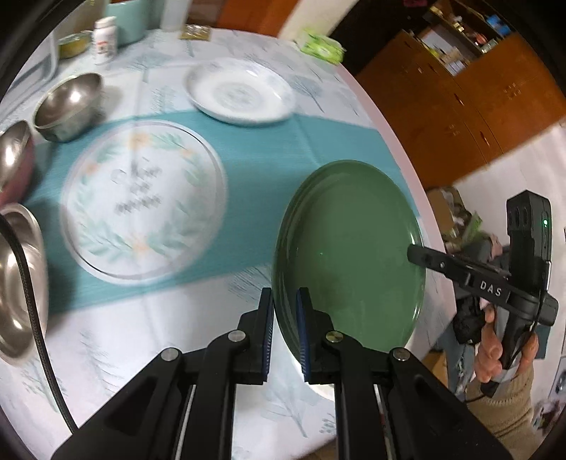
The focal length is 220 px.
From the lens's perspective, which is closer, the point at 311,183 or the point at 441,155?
the point at 311,183

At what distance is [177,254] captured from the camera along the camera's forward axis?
0.197 metres

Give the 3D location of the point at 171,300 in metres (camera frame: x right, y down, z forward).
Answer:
(-0.104, 0.057, 0.181)

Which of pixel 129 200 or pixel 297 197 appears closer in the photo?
pixel 297 197

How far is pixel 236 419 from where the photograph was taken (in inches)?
6.55

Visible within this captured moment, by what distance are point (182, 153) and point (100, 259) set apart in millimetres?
153

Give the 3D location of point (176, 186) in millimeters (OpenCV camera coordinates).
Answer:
(-115, -59, 214)

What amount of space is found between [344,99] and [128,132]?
0.460m

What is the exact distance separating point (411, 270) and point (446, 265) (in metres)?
0.044

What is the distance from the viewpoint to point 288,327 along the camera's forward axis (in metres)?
0.118

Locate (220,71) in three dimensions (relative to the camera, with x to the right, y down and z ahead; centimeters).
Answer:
(-10.3, -28.6, 27.7)

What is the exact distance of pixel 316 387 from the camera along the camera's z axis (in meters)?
0.194

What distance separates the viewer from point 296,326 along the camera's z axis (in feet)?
0.392

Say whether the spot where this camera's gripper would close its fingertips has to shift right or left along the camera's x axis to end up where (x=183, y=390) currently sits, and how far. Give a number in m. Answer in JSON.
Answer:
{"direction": "left", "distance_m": 0.035}

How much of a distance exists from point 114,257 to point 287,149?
26.1cm

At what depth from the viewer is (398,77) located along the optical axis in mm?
1290

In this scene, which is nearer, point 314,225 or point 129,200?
point 314,225

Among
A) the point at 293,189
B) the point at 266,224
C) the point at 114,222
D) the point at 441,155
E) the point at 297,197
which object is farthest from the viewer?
the point at 441,155

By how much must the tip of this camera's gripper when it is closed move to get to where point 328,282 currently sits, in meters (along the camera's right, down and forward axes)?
(0.034, -0.005, 0.021)

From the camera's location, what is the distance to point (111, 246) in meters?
0.167

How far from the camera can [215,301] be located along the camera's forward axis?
200 mm

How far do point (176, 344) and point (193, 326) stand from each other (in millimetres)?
25

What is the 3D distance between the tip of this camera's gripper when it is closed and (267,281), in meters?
0.100

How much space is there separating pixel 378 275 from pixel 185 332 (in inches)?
7.33

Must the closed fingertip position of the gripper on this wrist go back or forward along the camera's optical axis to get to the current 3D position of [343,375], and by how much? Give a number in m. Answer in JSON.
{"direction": "back", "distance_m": 0.073}

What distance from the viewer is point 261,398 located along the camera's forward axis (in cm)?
18.5

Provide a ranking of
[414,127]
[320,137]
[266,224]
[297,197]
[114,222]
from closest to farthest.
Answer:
[297,197]
[114,222]
[266,224]
[320,137]
[414,127]
